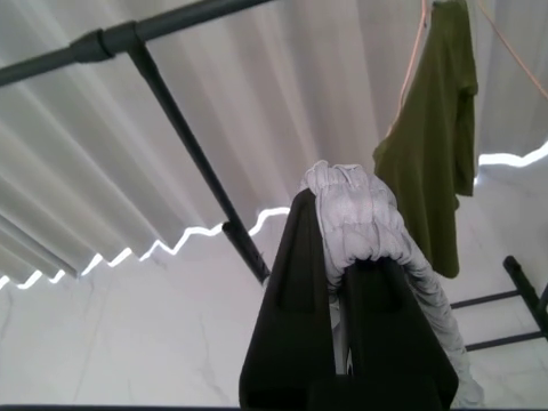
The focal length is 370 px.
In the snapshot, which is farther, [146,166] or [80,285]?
[80,285]

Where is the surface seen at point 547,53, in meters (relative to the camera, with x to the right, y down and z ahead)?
(0.908, -0.507, 1.170)

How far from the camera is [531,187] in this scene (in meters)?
1.405

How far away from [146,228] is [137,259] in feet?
0.590

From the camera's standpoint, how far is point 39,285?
1.854 m

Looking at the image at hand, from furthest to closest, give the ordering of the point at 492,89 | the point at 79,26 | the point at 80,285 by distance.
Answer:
the point at 80,285, the point at 492,89, the point at 79,26

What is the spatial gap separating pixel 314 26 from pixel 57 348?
161.4 cm

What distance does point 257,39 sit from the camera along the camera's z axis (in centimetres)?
114.8

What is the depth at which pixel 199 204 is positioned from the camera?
65.62 inches

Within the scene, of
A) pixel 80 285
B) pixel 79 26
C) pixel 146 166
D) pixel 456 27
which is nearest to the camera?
pixel 456 27

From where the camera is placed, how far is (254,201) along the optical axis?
165.9 cm

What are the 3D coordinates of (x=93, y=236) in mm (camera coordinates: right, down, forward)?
(-825, 145, 1727)

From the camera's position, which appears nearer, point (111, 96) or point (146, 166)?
point (111, 96)

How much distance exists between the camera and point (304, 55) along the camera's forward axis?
1.186 meters

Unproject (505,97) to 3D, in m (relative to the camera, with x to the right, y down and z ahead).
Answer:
(0.846, -0.395, 1.300)

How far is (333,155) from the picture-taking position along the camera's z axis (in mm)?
1493

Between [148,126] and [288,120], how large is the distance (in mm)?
503

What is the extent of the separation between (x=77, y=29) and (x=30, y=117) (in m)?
0.376

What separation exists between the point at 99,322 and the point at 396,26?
1.615m

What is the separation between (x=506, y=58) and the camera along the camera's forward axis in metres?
1.185

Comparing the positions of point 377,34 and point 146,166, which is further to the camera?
point 146,166

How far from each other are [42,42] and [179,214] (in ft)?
2.723

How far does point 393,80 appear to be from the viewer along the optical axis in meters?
1.265
